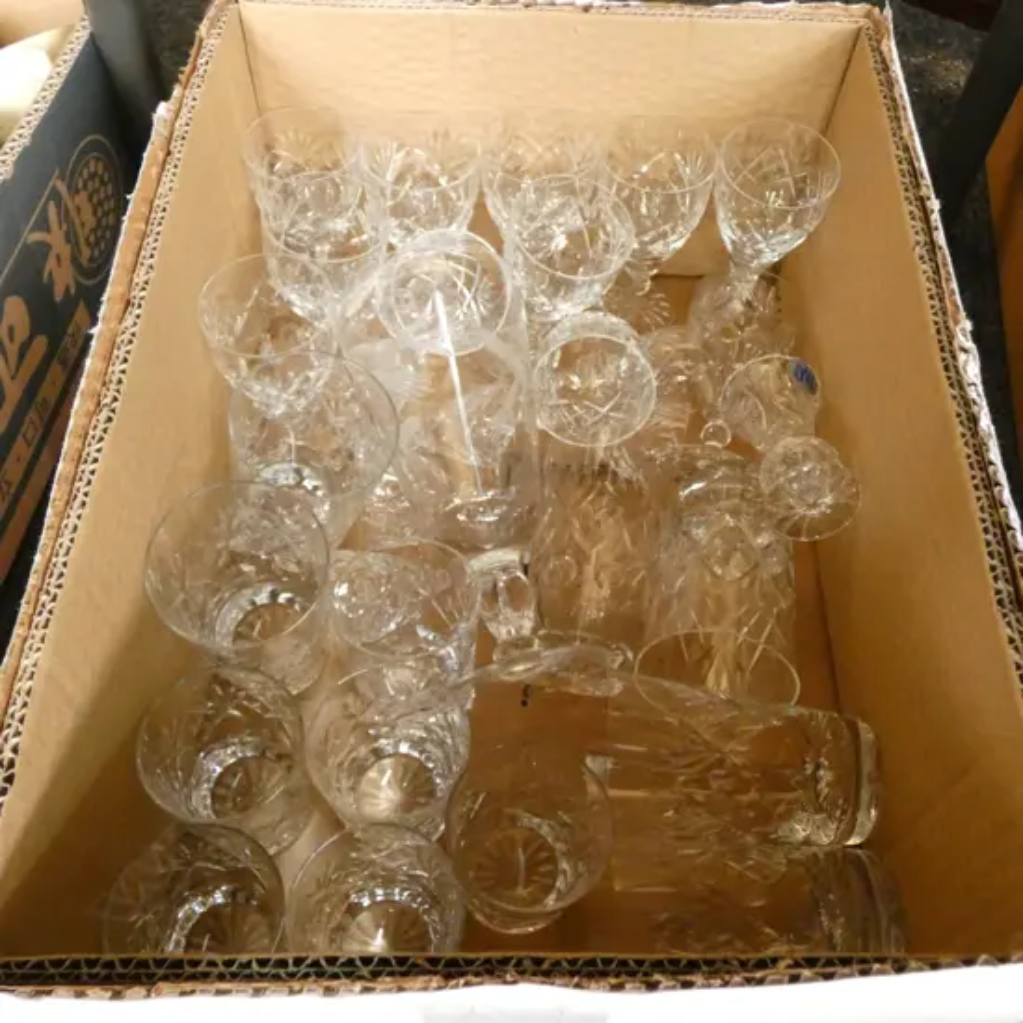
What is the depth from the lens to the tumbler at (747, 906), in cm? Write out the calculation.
Edge pixels: (631, 900), (898, 902)
Physical size across the line of sight ≈ 13.1 cm
Size in the image = sqrt((898 - 631)^2 + (902 - 900)^2) = 267 px
Focal length ≈ 1220 px
Depth = focal length * physical size / size in the image = 1220 * 13.1 / 267 = 59.9 cm
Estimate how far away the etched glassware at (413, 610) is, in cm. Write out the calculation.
Edge pixels: (329, 610), (477, 610)
Physical size across the line of sight ≈ 7.2 cm
Size in the image = 477 - 329 = 148 px
Depth = focal length * physical size / size in the image = 1220 * 7.2 / 148 = 59.4 cm
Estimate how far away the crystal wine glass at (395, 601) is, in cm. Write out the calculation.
Edge pixels: (329, 610), (477, 610)
Physical size across the line of sight ≈ 7.2 cm
Size in the image = 477 - 329 = 148 px
Depth = focal length * physical size / size in the image = 1220 * 7.2 / 148 = 59.4 cm
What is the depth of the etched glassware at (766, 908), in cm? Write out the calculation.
Edge pixels: (633, 903), (898, 901)
Physical size across the line of sight ≈ 13.0 cm
Size in the image = sqrt((898 - 633)^2 + (903 - 901)^2) = 265 px
Depth = focal length * physical size / size in the image = 1220 * 13.0 / 265 = 59.8 cm
